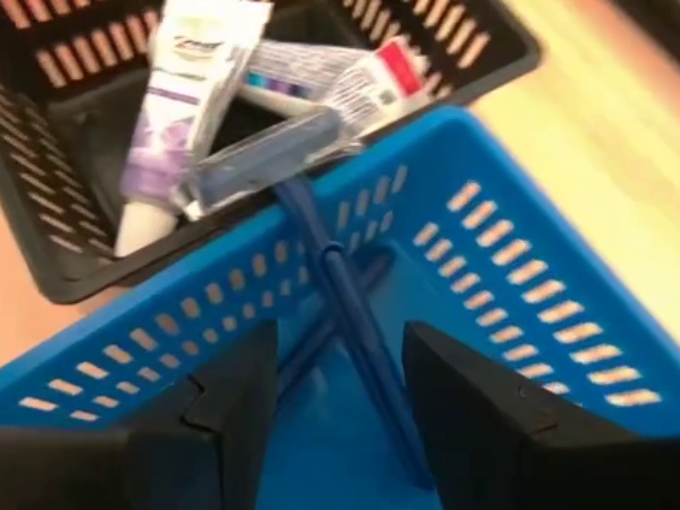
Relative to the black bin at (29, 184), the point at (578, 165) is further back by 3 in.
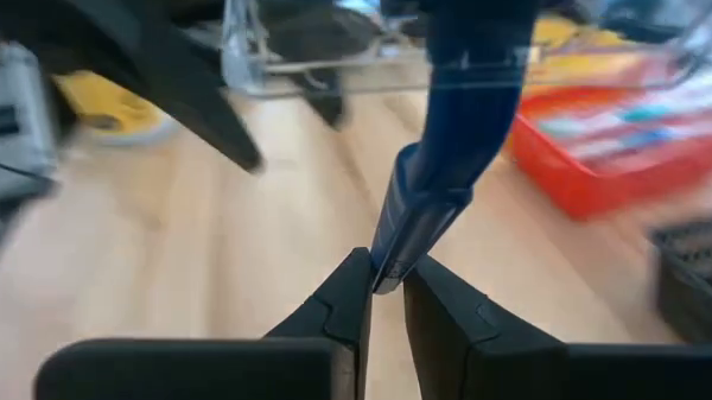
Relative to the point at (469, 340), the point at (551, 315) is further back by 7 in.
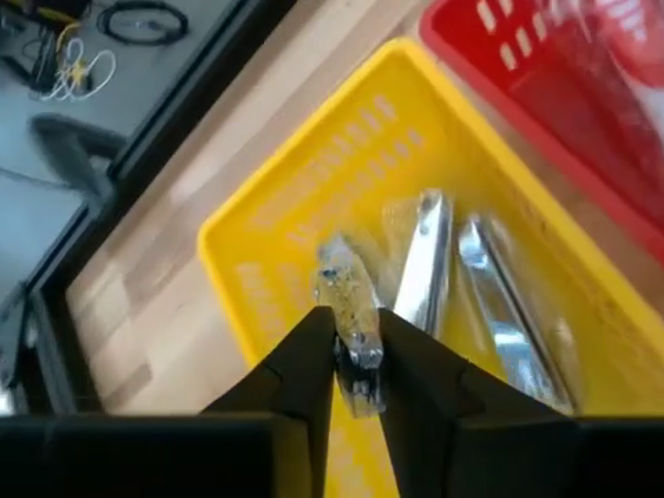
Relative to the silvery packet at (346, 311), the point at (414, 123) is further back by 3 in.
